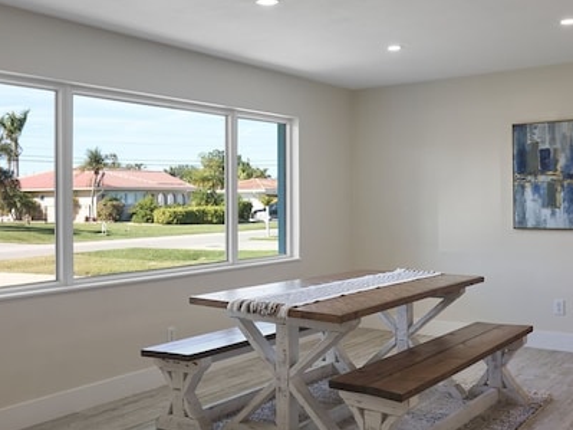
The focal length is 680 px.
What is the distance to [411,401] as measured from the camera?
2938 mm

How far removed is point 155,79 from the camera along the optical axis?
182 inches

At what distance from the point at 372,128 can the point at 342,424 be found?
3.57 metres

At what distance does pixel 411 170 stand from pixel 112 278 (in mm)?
3128

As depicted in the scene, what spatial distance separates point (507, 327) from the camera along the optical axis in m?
4.32

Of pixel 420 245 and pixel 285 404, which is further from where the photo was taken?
pixel 420 245

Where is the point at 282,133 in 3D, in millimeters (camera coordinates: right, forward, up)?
(-38, 6041, 731)

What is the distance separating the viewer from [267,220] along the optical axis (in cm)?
588

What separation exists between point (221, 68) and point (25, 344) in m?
2.47

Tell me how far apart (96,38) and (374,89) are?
10.3 ft

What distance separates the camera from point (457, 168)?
20.0 ft

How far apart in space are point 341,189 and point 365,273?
2138 mm

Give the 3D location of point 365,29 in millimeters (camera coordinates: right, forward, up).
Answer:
(505, 4303, 1184)

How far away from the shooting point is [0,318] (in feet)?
12.2

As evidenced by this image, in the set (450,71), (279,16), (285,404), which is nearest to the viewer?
(285,404)

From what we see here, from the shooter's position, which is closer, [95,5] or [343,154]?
[95,5]

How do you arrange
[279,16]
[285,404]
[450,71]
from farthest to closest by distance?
[450,71]
[279,16]
[285,404]

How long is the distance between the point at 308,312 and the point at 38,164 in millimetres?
1990

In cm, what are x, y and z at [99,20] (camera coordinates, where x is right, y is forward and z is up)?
(-112, 402, 116)

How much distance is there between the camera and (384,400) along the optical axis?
2916mm

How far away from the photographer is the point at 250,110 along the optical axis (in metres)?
5.50

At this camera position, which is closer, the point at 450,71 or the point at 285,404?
the point at 285,404

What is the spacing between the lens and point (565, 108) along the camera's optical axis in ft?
18.1
